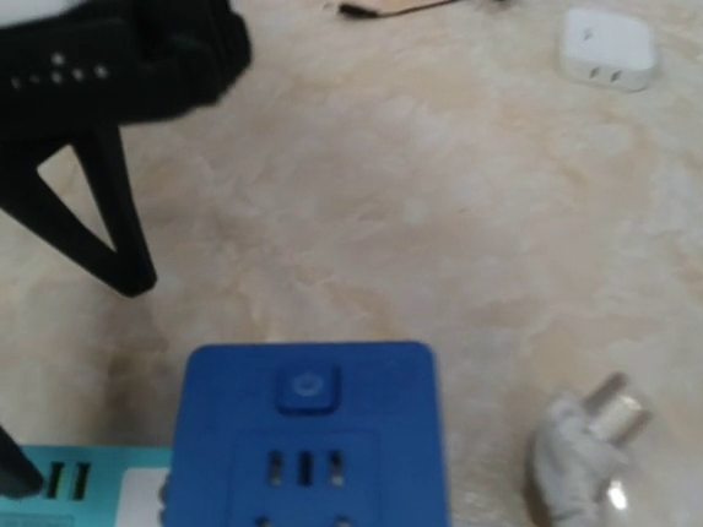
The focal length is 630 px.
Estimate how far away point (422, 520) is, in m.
0.12
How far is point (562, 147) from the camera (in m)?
0.32
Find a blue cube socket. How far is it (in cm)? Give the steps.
Pixel: (307, 483)
Endpoints: (172, 465), (443, 465)
Apparent size = 443 − 172 = 271 px
Actual size ≈ 5.7 cm
Distance = focal length × actual size ÷ apparent size = 630 × 5.7 ÷ 271 = 13.3 cm
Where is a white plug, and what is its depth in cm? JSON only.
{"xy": [606, 49], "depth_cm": 34.9}
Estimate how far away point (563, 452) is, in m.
0.20
